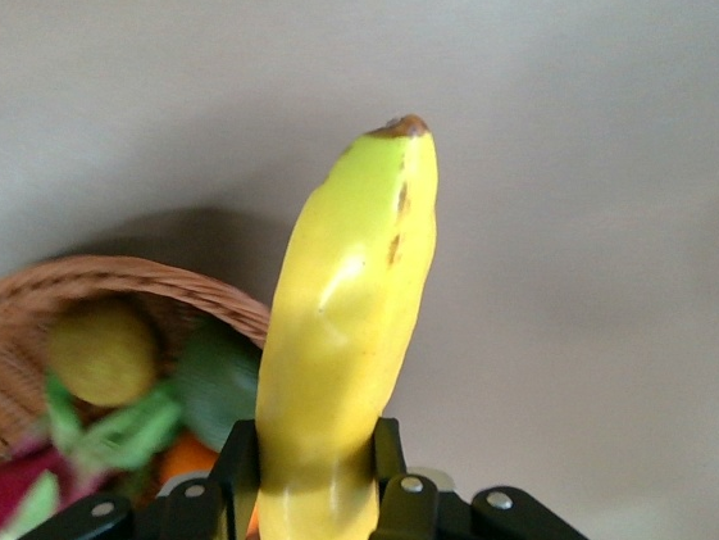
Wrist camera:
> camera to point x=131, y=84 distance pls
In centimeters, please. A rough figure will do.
approximately 28 centimeters
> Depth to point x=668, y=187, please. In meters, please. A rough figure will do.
approximately 0.31 meters
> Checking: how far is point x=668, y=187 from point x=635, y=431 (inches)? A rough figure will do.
approximately 7 inches
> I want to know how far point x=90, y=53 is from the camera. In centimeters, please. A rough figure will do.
approximately 27 centimeters
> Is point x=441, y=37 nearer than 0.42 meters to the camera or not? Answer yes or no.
yes
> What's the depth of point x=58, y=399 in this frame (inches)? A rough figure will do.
approximately 12 inches
